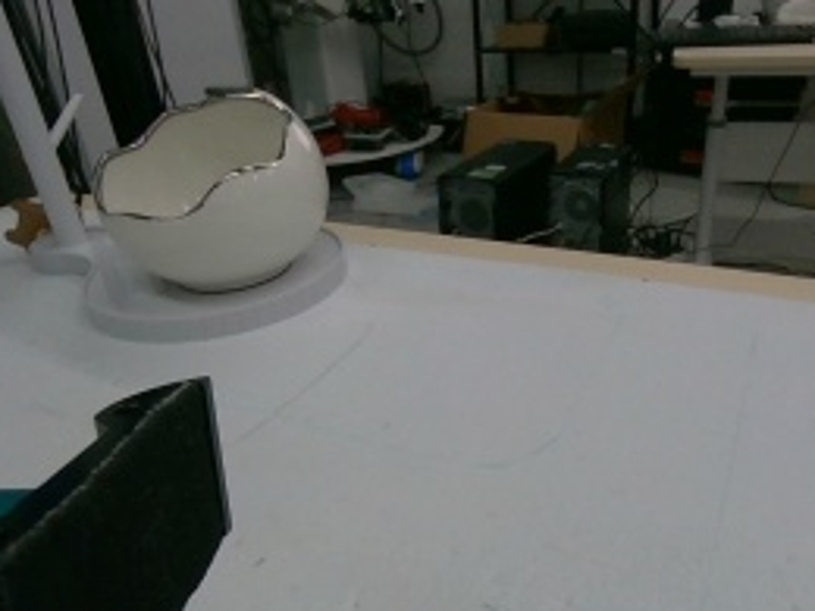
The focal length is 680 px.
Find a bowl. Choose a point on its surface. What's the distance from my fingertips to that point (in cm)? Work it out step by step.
Where the fingertips would meet: pixel (527, 415), depth: about 11.2 cm
Bowl: pixel (211, 195), depth: about 36.1 cm
Forward = object depth - fingertip depth = 36.1 - 11.2 = 24.9 cm
Right of the fingertips: about -14.8 cm
Down from the fingertips: about -10.2 cm
Straight-line distance = sqrt(forward^2 + right^2 + down^2) = sqrt(24.9^2 + (-14.8)^2 + (-10.2)^2) = 30.7 cm
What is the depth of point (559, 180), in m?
1.765
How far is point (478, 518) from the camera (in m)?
0.256
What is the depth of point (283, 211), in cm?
38.9
